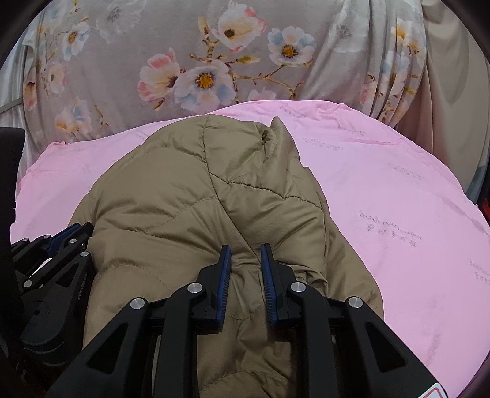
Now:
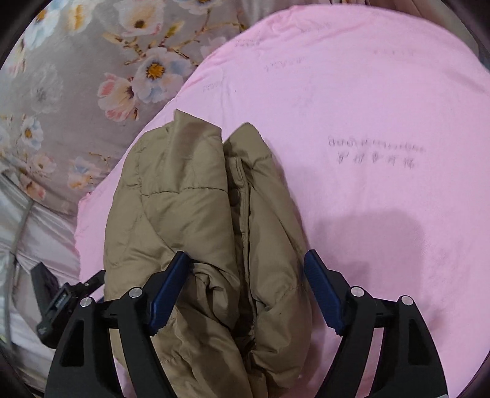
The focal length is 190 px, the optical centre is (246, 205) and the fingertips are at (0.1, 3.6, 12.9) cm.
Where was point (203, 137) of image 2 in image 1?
[292, 156]
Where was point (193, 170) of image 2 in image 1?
[295, 182]
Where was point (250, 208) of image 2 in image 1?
[331, 231]
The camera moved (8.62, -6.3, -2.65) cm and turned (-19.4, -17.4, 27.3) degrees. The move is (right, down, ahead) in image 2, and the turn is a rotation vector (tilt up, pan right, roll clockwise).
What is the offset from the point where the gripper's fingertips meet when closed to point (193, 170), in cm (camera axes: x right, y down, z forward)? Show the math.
Match in image 1: (295, 182)
Lens distortion: small
Corrected for the turn = (295, 182) rotated by (19.4, 17.4, -27.3) degrees = (335, 62)
Disparity in x = 335 - 193 = 142 px
Pixels from centre = 335 - 246 = 89 px
Depth = (focal length * move right - pixels from centre * move ahead) / disparity = (190 * 8.62 - 89 * (-2.65)) / 142 = (1637.8 - (-235.85)) / 142 = 1873.65 / 142 = 13.2 cm
Right of the camera = (x - centre x) * depth / focal length = (193 - 246) * 13.2 / 190 = -3.7 cm
Down from the camera = (y - centre y) * depth / focal length = (170 - 205) * 13.2 / 190 = -2.4 cm
Offset = (right, down, depth) - fingertips = (-3.7, -2.4, 13.2) - (0.1, 3.6, 12.9) = (-3.8, -6.0, 0.3) cm
Is that point where the fingertips would close? no
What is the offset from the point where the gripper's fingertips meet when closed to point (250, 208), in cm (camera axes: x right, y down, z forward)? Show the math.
Match in image 1: (331, 231)
Lens distortion: small
Corrected for the turn = (331, 231) rotated by (19.4, 17.4, -27.3) degrees = (406, 95)
Disparity in x = 406 - 250 = 156 px
Pixels from centre = 406 - 246 = 160 px
Depth = (focal length * move right - pixels from centre * move ahead) / disparity = (190 * 8.62 - 160 * (-2.65)) / 156 = (1637.8 - (-424)) / 156 = 2061.8 / 156 = 13.2 cm
Right of the camera = (x - centre x) * depth / focal length = (250 - 246) * 13.2 / 190 = 0.3 cm
Down from the camera = (y - centre y) * depth / focal length = (208 - 205) * 13.2 / 190 = 0.2 cm
Offset = (right, down, depth) - fingertips = (0.3, 0.2, 13.2) - (0.1, 3.6, 12.9) = (0.2, -3.4, 0.3) cm
Is that point where the fingertips would close? no
